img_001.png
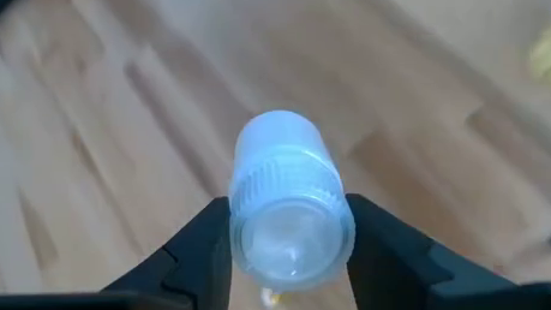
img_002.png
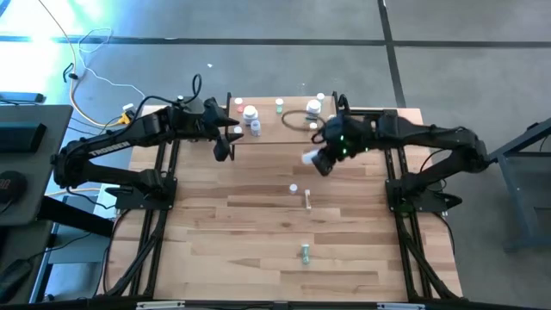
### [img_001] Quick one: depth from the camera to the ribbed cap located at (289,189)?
88 mm

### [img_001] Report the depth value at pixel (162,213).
400 mm

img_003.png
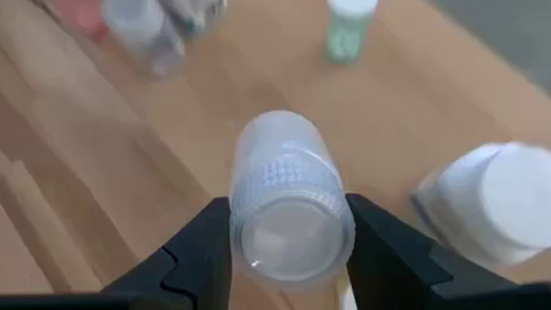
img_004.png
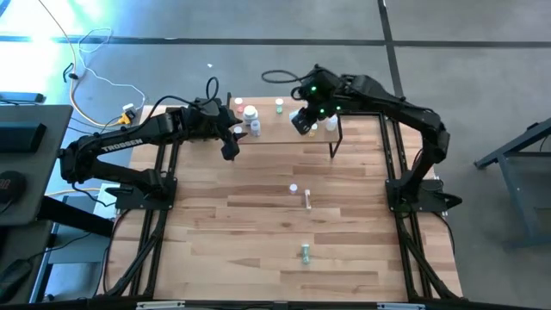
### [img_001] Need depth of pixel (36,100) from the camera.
474 mm

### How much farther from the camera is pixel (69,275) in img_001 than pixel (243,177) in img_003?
314 mm

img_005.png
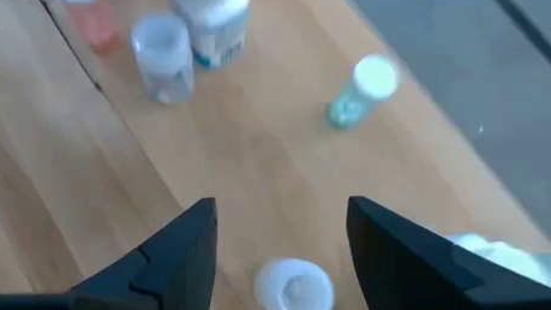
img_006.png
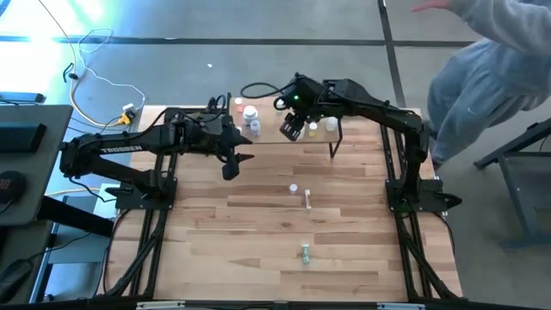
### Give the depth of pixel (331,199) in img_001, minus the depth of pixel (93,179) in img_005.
-292 mm

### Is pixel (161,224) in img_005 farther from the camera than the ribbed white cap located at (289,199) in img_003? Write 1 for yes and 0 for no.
1

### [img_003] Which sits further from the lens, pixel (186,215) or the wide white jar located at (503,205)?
pixel (186,215)

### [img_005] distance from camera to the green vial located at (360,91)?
226 mm

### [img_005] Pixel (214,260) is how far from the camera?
97 mm

